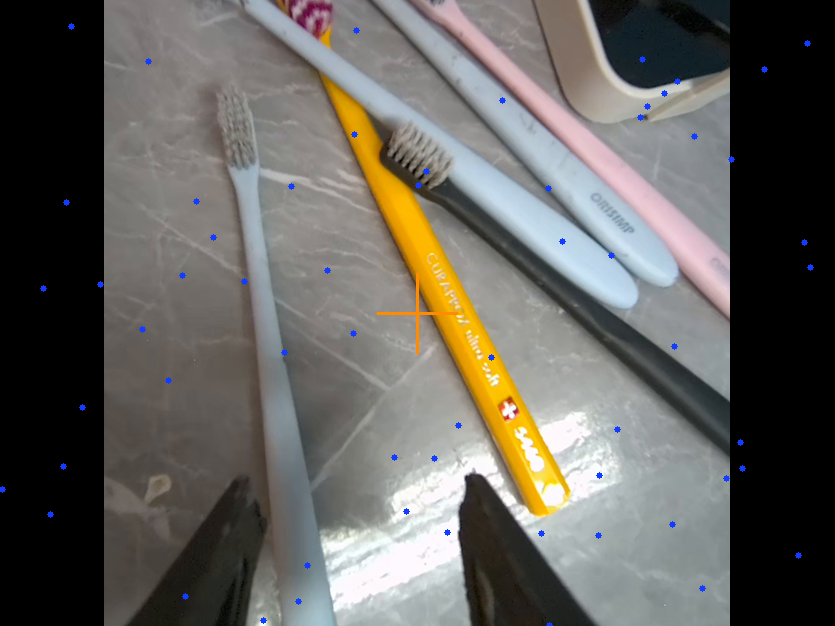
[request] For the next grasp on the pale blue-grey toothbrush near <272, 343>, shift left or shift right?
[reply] Left
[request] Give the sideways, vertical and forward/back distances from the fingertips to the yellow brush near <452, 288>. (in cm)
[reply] 2.8 cm right; 1.8 cm up; 5.3 cm forward
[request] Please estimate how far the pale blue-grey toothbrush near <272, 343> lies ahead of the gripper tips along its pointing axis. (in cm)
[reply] 4.3 cm
